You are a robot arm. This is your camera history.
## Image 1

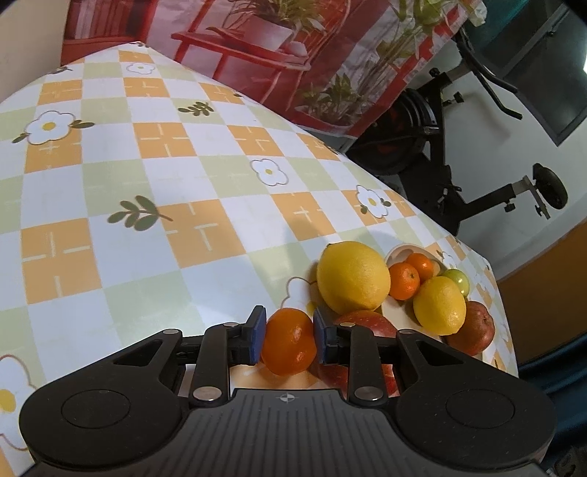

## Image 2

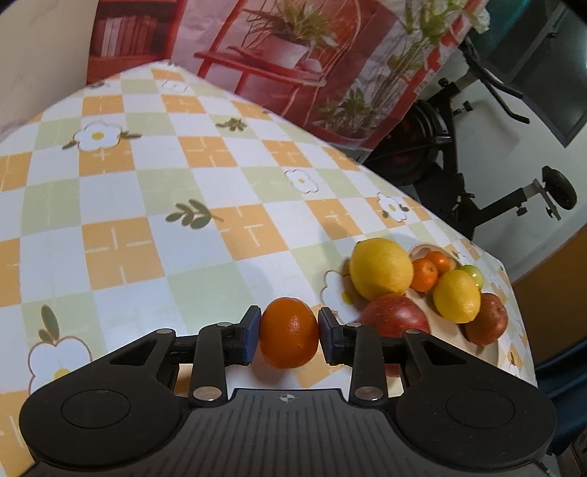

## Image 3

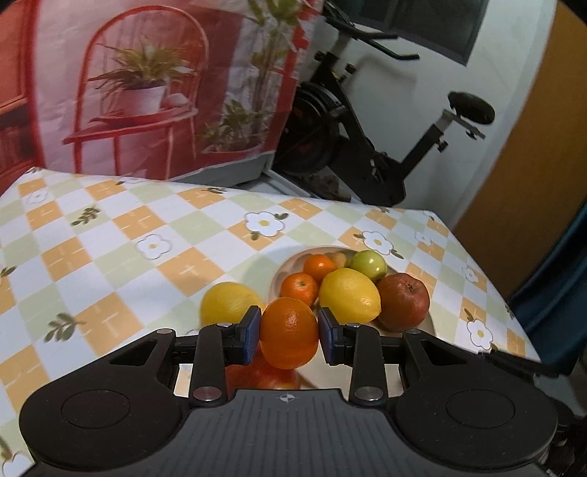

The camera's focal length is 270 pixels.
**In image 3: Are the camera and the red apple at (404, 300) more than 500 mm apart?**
No

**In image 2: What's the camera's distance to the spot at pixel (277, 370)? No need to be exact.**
Approx. 175 mm

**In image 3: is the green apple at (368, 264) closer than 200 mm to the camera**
No

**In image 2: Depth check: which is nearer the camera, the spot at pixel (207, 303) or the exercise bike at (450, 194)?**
The spot at pixel (207, 303)

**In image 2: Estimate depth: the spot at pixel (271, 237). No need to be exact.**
Approx. 243 mm

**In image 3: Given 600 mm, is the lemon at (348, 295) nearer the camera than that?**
Yes

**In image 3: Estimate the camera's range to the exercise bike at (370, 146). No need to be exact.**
Approx. 953 mm

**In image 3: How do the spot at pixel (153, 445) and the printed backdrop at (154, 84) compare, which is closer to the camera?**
The spot at pixel (153, 445)

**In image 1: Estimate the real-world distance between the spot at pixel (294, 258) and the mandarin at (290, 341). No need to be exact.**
Approx. 94 mm

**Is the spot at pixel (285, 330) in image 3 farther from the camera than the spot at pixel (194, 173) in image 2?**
No

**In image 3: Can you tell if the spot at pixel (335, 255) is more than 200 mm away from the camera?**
Yes

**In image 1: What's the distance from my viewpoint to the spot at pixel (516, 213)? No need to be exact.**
Approx. 1010 mm

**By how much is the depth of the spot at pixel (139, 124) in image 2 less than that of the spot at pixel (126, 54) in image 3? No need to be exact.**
228 mm

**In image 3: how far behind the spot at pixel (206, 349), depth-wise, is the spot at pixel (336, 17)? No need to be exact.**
Approx. 782 mm

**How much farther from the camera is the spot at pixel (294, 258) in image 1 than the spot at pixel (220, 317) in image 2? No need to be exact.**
53 mm

